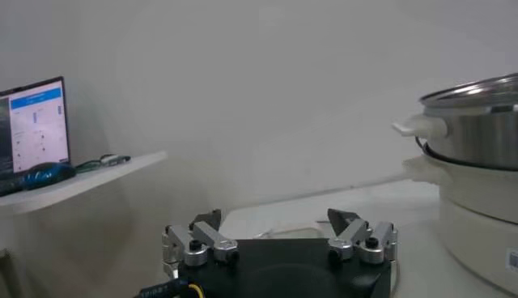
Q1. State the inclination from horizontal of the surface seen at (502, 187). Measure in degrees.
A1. 81 degrees

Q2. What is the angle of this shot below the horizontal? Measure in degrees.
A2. 8 degrees

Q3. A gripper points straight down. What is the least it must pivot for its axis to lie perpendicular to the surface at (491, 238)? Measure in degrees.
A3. 86 degrees

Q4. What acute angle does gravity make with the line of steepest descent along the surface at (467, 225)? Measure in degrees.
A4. 4 degrees

